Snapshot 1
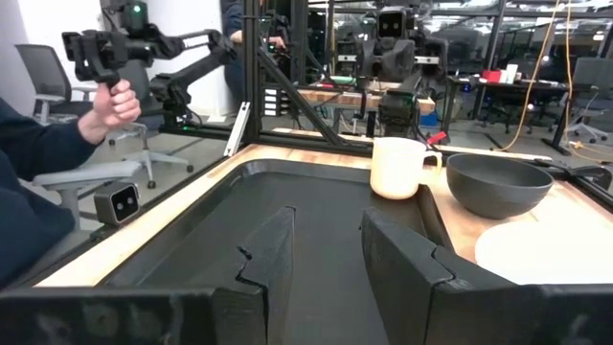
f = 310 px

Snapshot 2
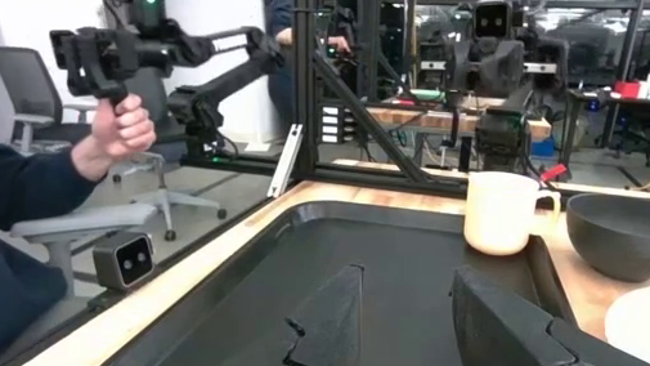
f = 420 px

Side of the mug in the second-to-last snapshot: right.
